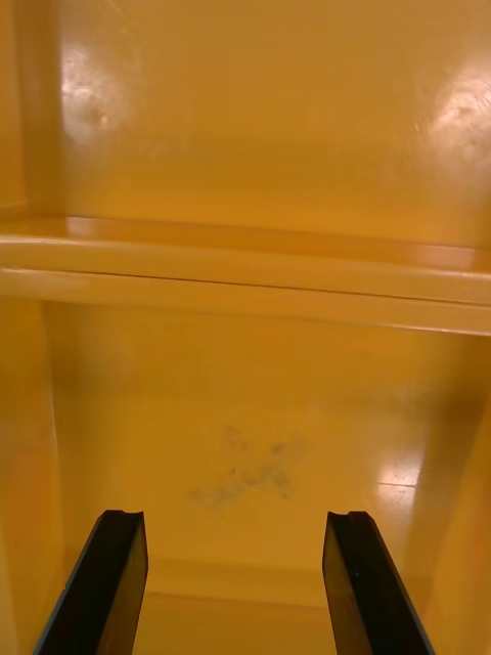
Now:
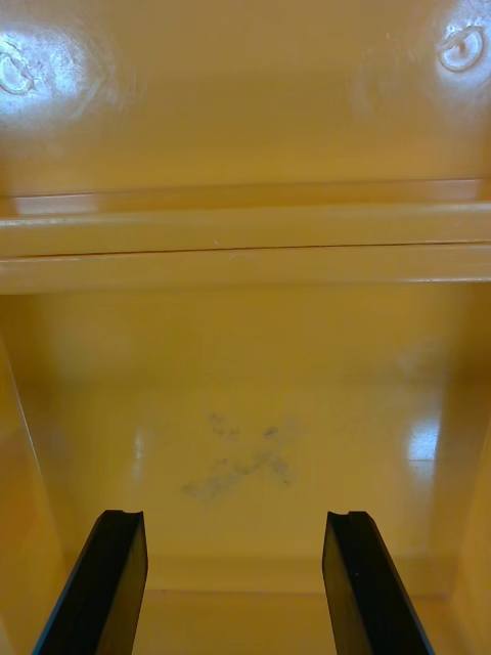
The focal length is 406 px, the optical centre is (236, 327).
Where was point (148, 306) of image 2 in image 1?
[185, 324]
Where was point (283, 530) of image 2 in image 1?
[277, 541]
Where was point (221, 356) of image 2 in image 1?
[242, 375]
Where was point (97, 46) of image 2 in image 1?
[176, 106]
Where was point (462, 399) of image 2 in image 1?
[447, 433]
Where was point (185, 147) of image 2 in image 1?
[237, 195]
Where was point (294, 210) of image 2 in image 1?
[334, 261]
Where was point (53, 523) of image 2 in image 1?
[61, 518]
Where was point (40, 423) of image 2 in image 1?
[67, 420]
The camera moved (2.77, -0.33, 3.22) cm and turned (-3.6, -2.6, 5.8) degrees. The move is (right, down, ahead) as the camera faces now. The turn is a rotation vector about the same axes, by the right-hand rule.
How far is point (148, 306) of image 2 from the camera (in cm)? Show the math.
Match in image 1: (185, 324)
Lens distortion: small
Without the rotation = (185, 324) rotated by (3.6, 2.6, -5.8) degrees = (202, 303)
Disparity in x = 202 - 148 = 54 px
Pixels from centre = 202 - 236 = -34 px
Depth = (focal length * move right - pixels from centre * move ahead) / disparity = (406 * 2.77 - (-34) * 3.22) / 54 = (1124.62 - (-109.48)) / 54 = 1234.1 / 54 = 22.9 cm
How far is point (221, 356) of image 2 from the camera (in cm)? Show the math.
Match in image 1: (242, 375)
Lens distortion: small
Without the rotation = (242, 375) rotated by (3.6, 2.6, -5.8) degrees = (264, 348)
Disparity in x = 264 - 221 = 43 px
Pixels from centre = 264 - 236 = 28 px
Depth = (focal length * move right - pixels from centre * move ahead) / disparity = (406 * 2.77 - 28 * 3.22) / 43 = (1124.62 - 90.16) / 43 = 1034.46 / 43 = 24.1 cm
